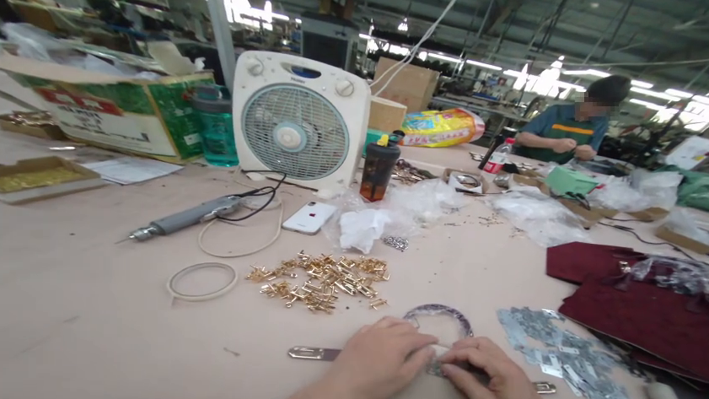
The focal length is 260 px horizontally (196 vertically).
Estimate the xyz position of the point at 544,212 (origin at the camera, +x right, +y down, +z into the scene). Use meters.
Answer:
(0.610, 0.051, 0.776)

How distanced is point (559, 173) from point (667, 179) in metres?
0.758

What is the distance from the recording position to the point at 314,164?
2.373 feet

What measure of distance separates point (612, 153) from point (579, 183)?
20.361 feet

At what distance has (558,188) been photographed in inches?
36.96

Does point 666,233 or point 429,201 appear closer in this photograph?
point 429,201

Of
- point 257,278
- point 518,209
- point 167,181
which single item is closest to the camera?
point 257,278

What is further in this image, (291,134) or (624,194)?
(624,194)

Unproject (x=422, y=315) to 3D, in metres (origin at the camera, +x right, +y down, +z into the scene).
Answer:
(0.107, 0.245, 0.379)

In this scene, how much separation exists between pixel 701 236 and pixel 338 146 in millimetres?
1298

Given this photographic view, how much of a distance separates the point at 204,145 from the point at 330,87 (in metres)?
0.420

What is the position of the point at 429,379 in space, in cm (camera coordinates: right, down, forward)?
(8.8, 28.9, 26.7)

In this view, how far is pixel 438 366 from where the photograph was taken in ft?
0.908

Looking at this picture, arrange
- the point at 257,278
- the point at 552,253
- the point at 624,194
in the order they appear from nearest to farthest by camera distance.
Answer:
the point at 257,278
the point at 552,253
the point at 624,194

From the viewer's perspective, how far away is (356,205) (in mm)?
676

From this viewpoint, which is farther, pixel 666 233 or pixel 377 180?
pixel 666 233

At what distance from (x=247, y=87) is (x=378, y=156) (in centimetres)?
34.0

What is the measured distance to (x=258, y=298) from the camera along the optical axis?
1.294 ft

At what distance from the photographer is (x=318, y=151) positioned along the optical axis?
0.708 metres

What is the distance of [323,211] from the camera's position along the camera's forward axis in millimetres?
647

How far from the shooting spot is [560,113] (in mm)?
1635

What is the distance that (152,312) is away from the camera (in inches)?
14.20

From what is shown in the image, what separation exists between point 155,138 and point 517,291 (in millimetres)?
957
